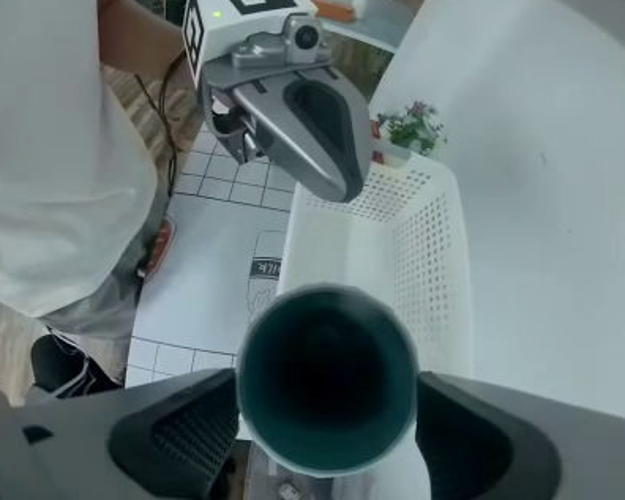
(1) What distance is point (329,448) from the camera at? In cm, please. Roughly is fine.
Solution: 9 centimetres
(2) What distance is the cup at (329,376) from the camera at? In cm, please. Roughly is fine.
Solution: 12 centimetres
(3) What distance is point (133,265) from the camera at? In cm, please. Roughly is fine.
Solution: 40 centimetres
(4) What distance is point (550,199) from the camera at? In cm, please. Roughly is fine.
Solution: 34 centimetres
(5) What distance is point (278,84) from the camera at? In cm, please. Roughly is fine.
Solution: 14 centimetres
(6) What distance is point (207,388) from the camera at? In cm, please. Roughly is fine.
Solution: 7 centimetres
